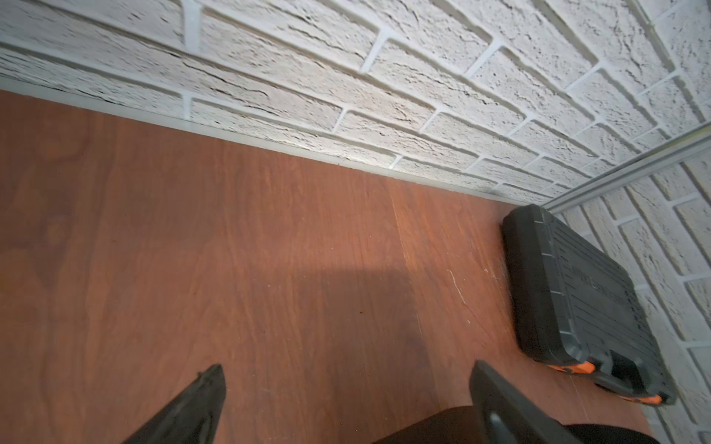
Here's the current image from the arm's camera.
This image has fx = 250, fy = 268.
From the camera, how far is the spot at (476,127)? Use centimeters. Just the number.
40.7

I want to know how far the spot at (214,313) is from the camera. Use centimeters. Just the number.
23.4

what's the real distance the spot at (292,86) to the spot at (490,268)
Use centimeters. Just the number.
43.4

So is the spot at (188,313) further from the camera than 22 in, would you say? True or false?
false

